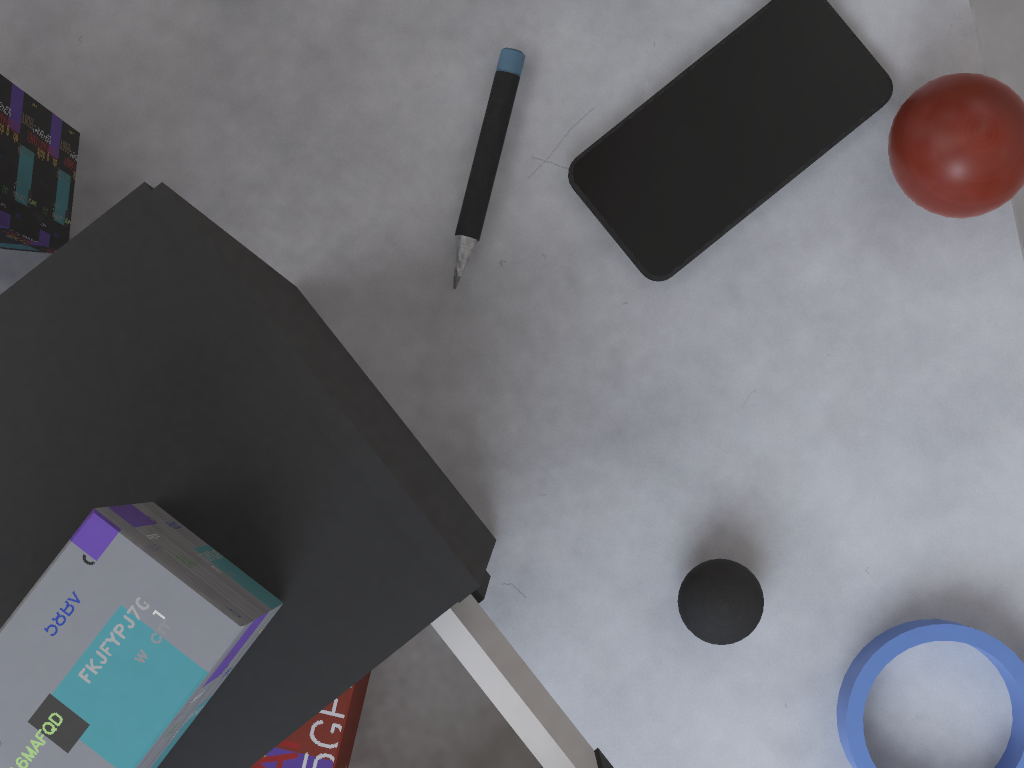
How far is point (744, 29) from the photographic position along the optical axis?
30.93 inches

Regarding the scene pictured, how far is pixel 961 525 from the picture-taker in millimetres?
782

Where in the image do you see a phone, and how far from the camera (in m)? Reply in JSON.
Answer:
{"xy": [729, 133], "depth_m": 0.783}

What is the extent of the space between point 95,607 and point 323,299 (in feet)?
1.255

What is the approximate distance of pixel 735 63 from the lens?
2.575 ft

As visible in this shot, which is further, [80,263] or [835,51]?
[835,51]

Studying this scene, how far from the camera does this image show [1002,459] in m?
0.783

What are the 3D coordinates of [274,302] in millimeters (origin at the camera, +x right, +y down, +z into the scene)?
(-82, -28, 563)

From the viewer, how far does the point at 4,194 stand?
69.1cm

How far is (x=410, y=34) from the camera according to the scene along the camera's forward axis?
0.795 m

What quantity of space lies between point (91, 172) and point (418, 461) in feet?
0.821

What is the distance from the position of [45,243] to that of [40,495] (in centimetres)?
29.1

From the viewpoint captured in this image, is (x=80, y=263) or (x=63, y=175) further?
(x=63, y=175)

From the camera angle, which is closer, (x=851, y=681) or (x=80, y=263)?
(x=80, y=263)

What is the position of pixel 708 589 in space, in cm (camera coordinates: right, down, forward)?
(8.9, 9.4, 74.4)

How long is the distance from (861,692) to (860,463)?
0.356 feet

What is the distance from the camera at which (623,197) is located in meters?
0.782

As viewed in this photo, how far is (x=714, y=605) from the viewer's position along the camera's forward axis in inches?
29.20
